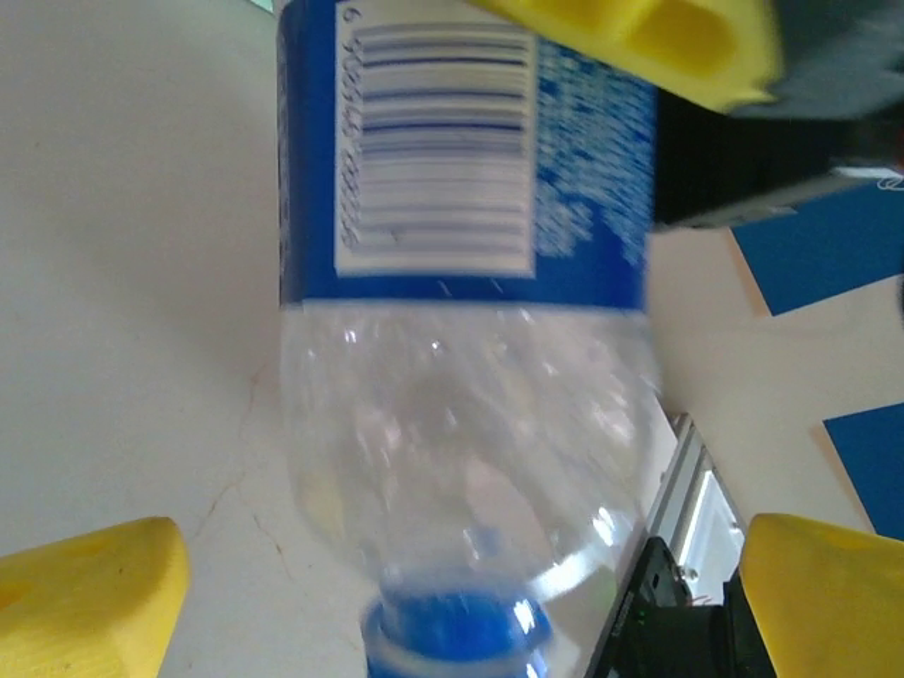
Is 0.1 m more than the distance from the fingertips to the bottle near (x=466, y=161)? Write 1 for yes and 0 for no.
1
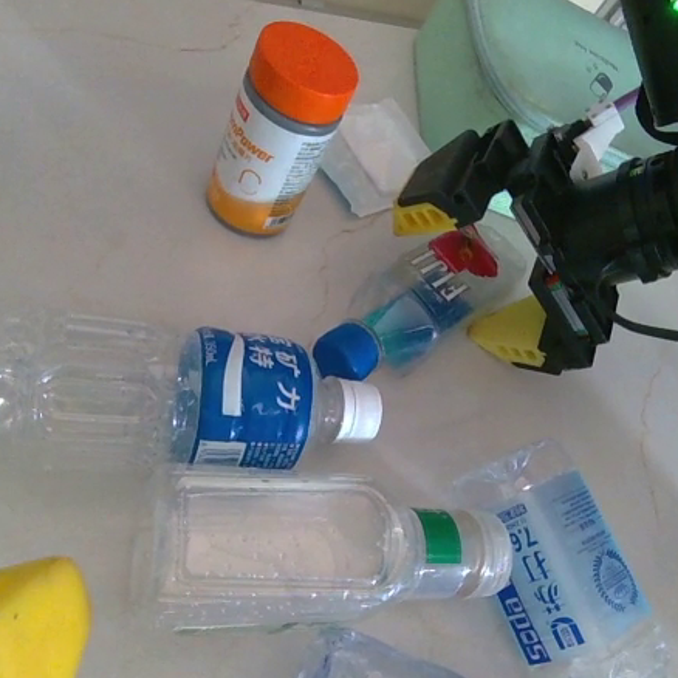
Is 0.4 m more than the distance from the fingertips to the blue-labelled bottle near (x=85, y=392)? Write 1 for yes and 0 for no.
1
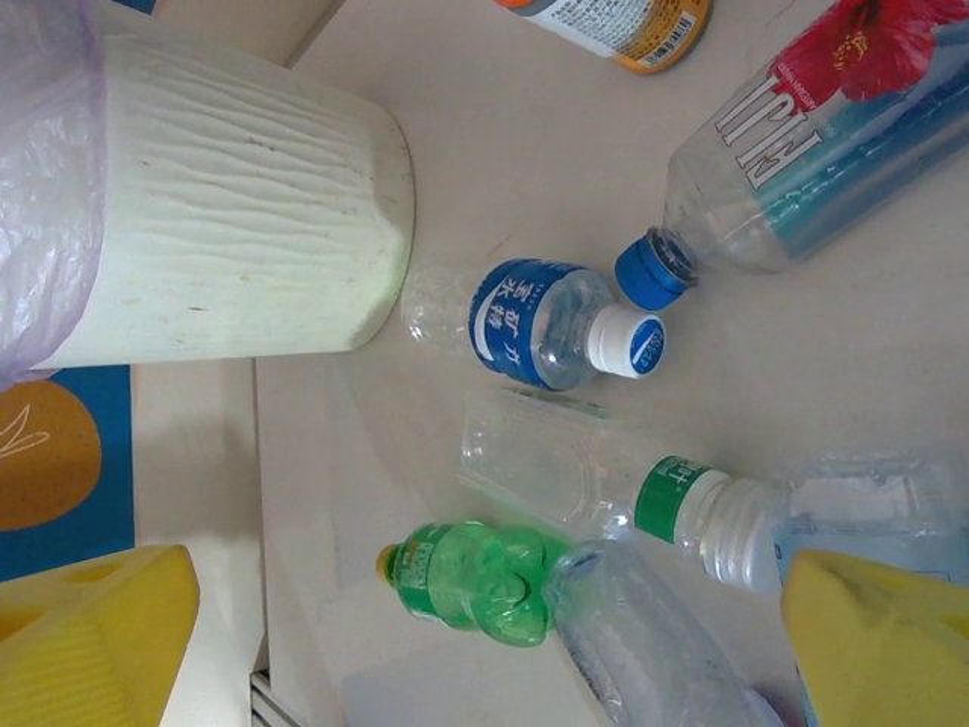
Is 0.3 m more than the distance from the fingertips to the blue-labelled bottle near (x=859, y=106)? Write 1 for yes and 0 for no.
1
